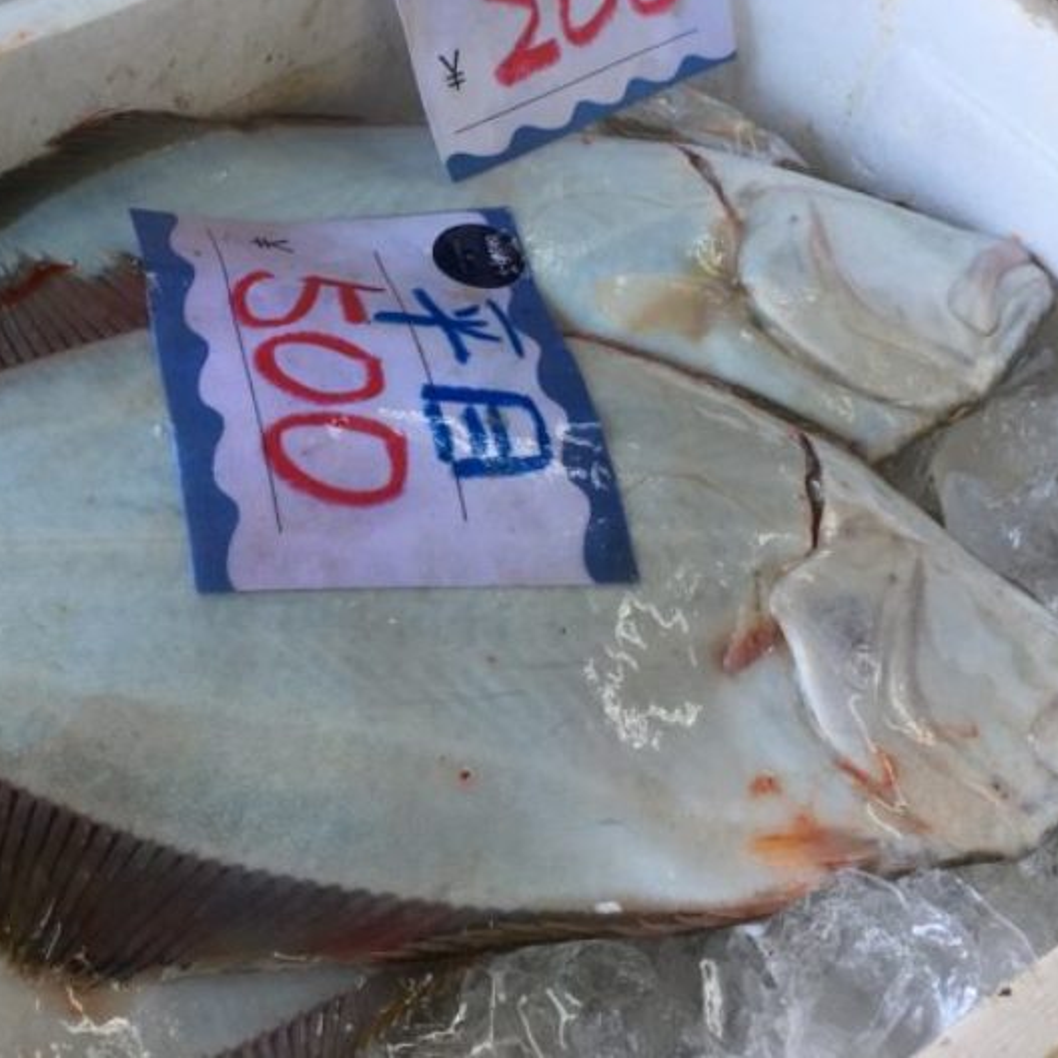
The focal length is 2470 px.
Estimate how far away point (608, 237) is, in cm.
65.7
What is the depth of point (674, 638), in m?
0.562
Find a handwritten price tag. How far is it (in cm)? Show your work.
Pixel: (377, 409)
Opposite edges: (153, 297), (634, 558)
Size in the image = √((634 − 153)² + (558 − 297)²) = 547 px
Physical size ≈ 13.0 cm
Depth = focal length × physical size ÷ size in the image = 2470 × 13.0 ÷ 547 = 58.7 cm
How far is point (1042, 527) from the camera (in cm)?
64.3
